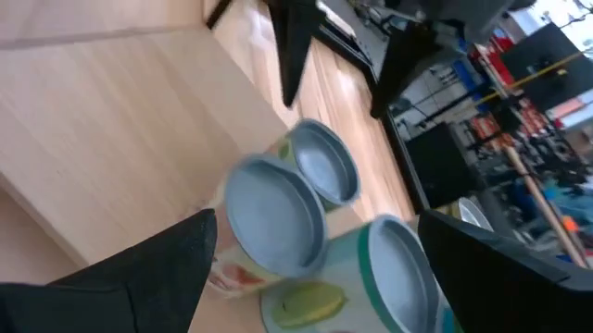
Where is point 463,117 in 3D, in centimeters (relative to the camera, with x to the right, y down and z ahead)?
(158.9, -47.3, 279.2)

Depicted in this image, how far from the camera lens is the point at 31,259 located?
0.153 meters

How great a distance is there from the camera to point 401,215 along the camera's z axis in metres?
0.473

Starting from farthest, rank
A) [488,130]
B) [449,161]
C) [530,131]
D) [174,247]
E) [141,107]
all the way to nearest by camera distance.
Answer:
[488,130]
[530,131]
[449,161]
[141,107]
[174,247]

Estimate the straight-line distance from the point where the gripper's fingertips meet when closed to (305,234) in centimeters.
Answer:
5.4

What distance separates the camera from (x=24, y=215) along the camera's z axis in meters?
0.160

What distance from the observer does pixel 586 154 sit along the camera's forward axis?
227.8cm

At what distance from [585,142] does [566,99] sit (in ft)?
1.435

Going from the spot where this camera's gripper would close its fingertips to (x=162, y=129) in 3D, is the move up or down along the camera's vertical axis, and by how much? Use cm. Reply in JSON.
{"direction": "up", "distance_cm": 4.3}

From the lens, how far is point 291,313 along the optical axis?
0.522ft

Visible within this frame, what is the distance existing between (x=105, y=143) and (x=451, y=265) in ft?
0.570

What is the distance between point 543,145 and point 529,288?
122.28 inches

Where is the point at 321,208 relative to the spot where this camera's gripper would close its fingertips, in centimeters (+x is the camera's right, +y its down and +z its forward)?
(0.4, 0.4, 6.0)

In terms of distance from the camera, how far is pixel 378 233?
0.165 meters

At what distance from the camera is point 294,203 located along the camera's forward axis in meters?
0.166

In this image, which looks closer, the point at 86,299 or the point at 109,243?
the point at 86,299

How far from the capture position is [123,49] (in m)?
0.198

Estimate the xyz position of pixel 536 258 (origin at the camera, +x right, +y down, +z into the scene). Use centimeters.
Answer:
(5.5, 2.1, 6.7)

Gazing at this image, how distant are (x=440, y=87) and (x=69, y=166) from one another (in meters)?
4.183

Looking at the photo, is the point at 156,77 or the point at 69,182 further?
the point at 156,77

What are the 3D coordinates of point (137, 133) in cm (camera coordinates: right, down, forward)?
(-9.5, -2.1, 17.9)

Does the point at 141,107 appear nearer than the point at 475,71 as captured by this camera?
Yes

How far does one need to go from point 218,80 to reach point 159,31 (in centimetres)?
5.5

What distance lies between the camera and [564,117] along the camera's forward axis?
94.40 inches

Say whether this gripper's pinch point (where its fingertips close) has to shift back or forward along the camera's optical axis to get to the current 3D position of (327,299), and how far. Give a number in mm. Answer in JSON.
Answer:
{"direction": "forward", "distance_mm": 34}

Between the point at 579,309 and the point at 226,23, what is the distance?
0.418m

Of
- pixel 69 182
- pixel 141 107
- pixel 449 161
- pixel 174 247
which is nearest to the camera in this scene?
pixel 174 247
